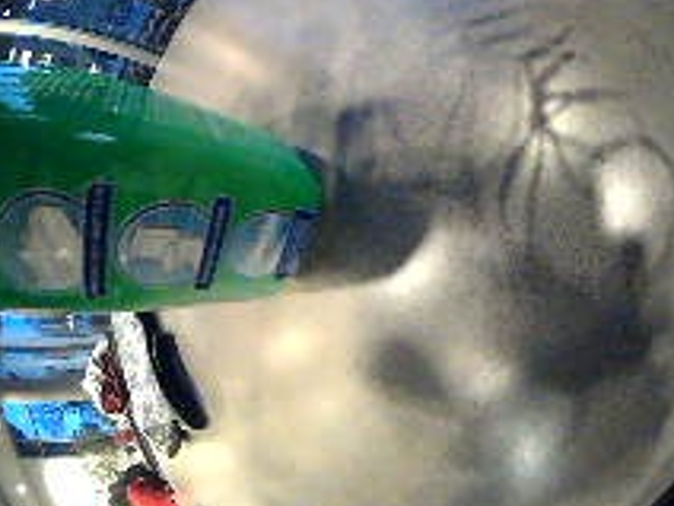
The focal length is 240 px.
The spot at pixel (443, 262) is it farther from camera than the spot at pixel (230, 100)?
No.
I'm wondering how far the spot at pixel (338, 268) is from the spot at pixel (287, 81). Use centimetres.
Around 11.9 centimetres.
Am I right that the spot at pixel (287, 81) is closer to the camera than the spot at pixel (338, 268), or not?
No.
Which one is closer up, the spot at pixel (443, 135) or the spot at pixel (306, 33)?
The closer one is the spot at pixel (443, 135).
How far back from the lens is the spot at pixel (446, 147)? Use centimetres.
The depth is 7.7 centimetres.
